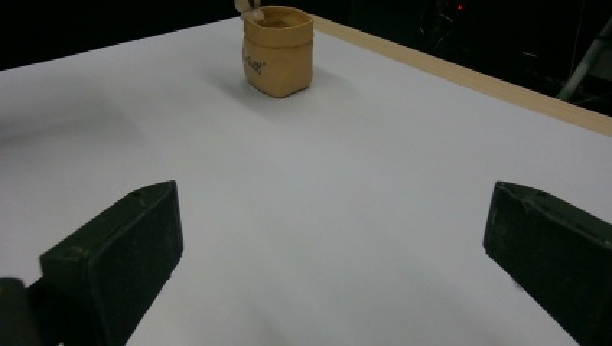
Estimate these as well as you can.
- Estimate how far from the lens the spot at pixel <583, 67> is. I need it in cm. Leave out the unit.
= 123.0
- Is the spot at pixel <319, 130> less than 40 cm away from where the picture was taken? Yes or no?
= yes
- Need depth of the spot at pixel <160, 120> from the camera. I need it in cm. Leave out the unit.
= 32.0
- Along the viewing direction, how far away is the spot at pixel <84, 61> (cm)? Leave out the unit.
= 42.8
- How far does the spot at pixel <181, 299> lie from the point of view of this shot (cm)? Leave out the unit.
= 18.1
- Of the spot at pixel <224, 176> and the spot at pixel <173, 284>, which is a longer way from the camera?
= spot at pixel <224, 176>
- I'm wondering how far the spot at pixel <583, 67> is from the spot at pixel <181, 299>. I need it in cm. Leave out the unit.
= 164.6
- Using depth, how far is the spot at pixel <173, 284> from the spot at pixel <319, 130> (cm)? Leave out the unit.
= 18.6
